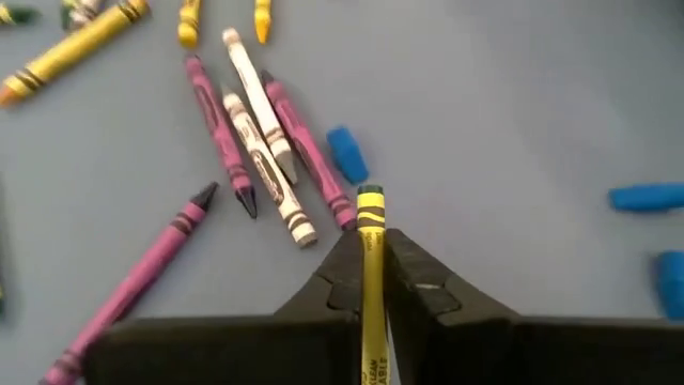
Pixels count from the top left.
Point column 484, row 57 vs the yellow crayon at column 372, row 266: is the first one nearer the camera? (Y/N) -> N.
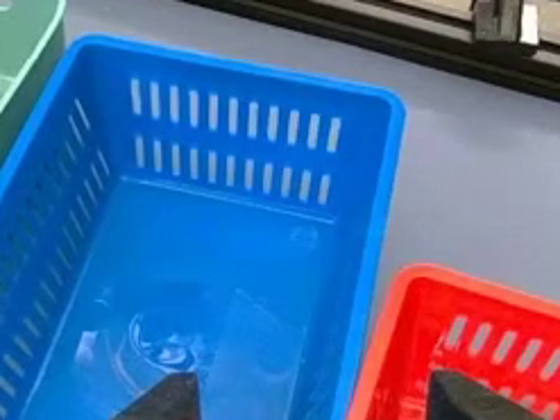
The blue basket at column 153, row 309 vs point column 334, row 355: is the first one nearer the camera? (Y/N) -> N.
